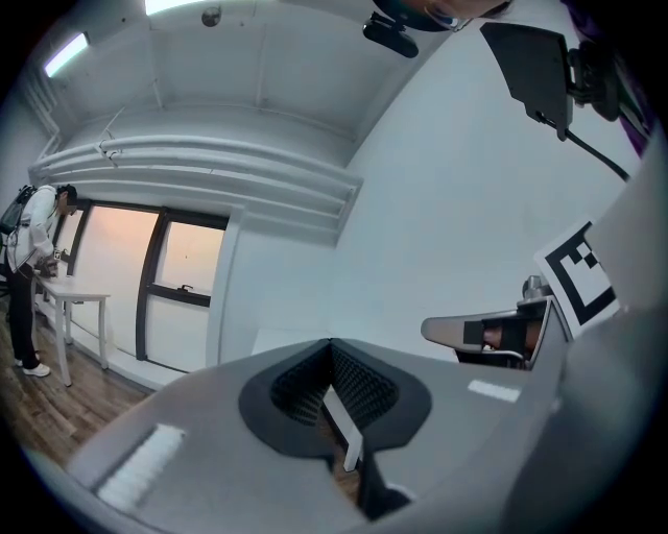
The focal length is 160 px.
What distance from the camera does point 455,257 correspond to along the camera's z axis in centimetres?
48.2

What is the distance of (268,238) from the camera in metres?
1.420

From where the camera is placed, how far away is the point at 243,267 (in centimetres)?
130.0

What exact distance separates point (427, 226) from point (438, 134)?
0.522m

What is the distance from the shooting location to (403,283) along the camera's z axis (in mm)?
708

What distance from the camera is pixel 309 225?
158.9cm

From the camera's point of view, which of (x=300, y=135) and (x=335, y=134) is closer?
(x=300, y=135)

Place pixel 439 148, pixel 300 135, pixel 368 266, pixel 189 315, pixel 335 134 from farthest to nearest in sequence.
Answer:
pixel 335 134, pixel 300 135, pixel 189 315, pixel 368 266, pixel 439 148

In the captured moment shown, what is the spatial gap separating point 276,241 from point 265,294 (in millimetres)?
507

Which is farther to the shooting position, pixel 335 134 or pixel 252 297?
pixel 335 134

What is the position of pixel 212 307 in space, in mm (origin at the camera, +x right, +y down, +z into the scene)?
(-1007, 349, 1109)

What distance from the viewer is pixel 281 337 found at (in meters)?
1.084

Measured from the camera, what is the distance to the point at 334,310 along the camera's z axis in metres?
1.381

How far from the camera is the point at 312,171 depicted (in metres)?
1.164

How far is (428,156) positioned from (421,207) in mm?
291

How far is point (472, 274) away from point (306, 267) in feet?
4.272

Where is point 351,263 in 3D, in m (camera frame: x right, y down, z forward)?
(0.149, -0.018, 1.254)

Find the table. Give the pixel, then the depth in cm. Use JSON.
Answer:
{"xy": [273, 340], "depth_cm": 98.0}
